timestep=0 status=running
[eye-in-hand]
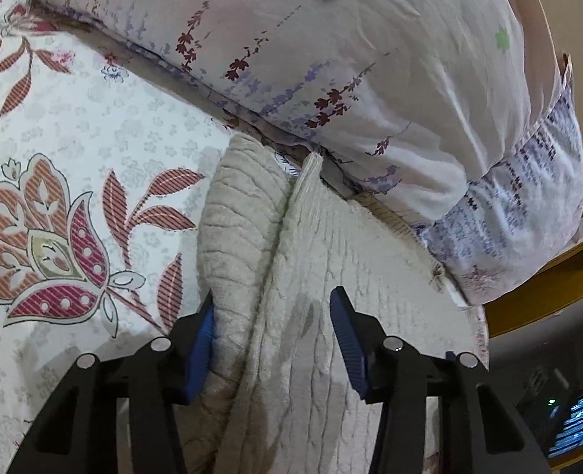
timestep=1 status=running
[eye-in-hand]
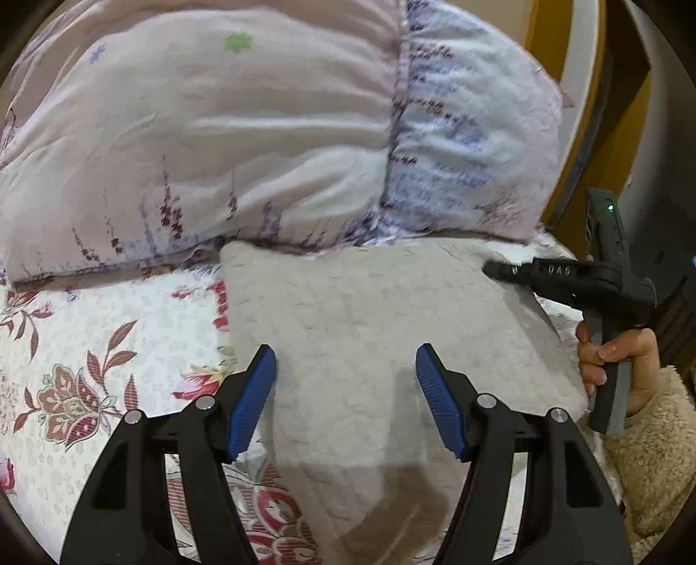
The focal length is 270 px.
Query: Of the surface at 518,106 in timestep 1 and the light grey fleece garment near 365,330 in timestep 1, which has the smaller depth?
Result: light grey fleece garment near 365,330 in timestep 1
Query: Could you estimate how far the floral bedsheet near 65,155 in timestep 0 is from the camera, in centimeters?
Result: 9
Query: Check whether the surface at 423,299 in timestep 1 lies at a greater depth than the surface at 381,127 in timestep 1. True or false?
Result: false
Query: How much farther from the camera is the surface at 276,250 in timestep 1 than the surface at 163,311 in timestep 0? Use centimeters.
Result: 16
